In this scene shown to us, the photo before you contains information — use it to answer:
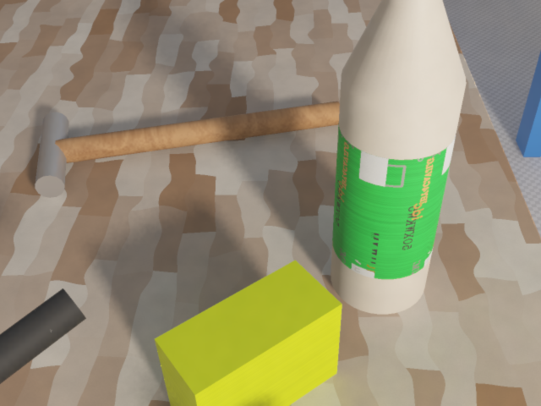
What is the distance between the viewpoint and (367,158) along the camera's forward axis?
402 mm

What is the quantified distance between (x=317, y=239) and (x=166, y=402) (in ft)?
0.63

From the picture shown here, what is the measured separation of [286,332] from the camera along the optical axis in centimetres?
38.8

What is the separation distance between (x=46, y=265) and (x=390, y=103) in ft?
1.08

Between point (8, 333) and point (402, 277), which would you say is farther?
point (402, 277)

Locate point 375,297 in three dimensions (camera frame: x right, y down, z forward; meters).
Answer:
(0.079, 0.071, 0.481)

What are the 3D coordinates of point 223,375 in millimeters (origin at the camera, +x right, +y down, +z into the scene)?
(-27, 99, 366)

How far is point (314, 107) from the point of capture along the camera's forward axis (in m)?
0.67

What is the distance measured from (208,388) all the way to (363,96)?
192 mm

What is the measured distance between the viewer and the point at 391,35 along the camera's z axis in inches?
14.18

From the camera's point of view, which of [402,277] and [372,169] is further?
[402,277]

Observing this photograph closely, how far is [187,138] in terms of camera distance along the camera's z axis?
25.44 inches

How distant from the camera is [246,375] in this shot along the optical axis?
0.38m

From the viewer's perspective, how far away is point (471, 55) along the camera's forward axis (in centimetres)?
247.3

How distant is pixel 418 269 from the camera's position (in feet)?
1.54

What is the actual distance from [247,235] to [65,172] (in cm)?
19.9
